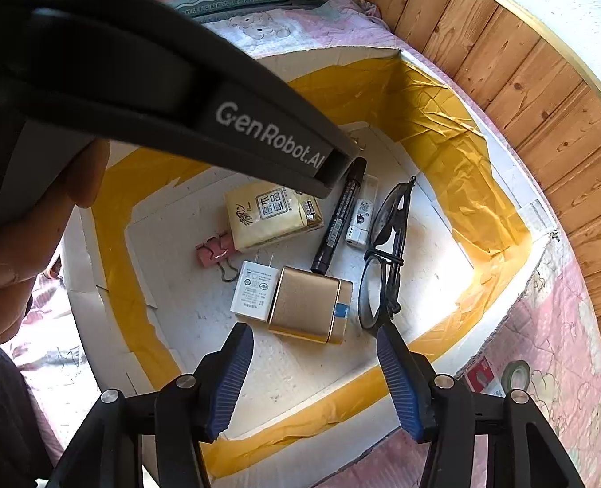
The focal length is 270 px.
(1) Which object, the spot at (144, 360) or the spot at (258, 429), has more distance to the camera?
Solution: spot at (258, 429)
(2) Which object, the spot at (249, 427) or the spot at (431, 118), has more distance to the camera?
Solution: spot at (431, 118)
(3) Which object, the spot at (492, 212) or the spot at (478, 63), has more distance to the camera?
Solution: spot at (478, 63)
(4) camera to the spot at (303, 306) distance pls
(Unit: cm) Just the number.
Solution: 18.6
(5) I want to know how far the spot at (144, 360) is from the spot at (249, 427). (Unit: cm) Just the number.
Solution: 10.8
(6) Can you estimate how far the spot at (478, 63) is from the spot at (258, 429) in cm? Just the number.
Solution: 60.7
